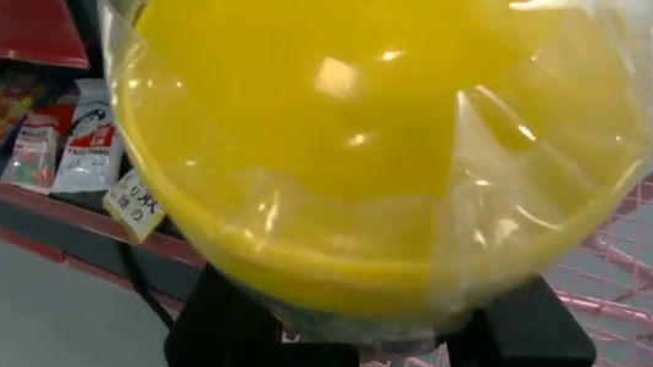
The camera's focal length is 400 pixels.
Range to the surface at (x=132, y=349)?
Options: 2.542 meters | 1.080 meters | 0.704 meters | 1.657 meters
1.080 meters

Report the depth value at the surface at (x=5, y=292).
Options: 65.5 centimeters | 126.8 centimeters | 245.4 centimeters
126.8 centimeters

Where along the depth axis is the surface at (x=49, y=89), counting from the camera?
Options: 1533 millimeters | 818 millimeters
818 millimeters

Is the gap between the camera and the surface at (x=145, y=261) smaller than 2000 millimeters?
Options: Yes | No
Yes

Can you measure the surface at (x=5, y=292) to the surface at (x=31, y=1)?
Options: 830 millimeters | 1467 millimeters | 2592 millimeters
1467 millimeters

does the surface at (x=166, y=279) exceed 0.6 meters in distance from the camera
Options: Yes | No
Yes

